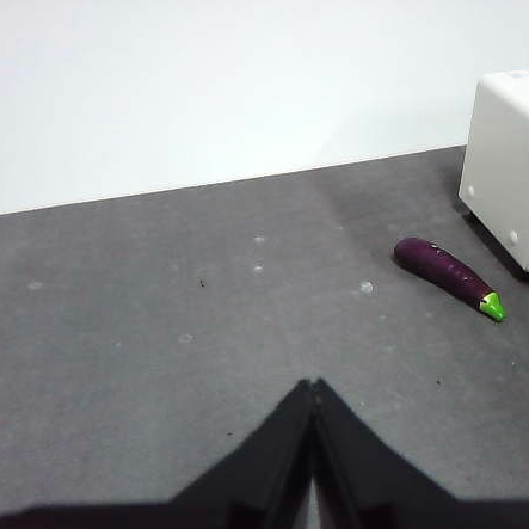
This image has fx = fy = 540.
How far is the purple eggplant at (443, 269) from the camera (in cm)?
68.3
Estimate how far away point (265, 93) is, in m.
0.847
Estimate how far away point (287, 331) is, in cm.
62.3
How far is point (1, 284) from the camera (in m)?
0.703
